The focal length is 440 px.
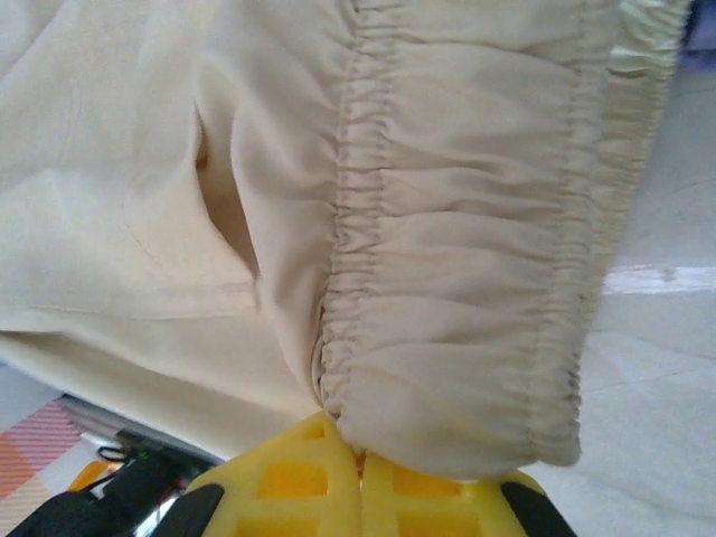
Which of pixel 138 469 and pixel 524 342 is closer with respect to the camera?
pixel 524 342

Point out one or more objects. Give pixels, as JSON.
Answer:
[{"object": "garment", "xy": [448, 223]}]

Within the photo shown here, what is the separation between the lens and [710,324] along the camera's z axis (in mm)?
141

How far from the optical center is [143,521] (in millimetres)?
473

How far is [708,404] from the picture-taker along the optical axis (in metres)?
0.153

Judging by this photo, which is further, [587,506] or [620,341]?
[587,506]

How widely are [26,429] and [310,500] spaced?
0.828m

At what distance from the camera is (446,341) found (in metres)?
0.077

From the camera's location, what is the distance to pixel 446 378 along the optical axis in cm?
7.4

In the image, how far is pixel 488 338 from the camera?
0.076 metres

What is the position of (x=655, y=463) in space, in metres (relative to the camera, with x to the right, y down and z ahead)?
(0.122, 0.078, 0.175)

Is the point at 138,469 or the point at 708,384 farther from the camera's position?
the point at 138,469

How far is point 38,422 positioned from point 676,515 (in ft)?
2.717

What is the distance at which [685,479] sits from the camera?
0.561 ft

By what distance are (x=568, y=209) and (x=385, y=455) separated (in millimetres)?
54

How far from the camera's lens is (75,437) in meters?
0.733

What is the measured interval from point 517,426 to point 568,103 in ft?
0.191

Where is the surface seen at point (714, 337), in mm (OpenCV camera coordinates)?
(118, 22, 142)
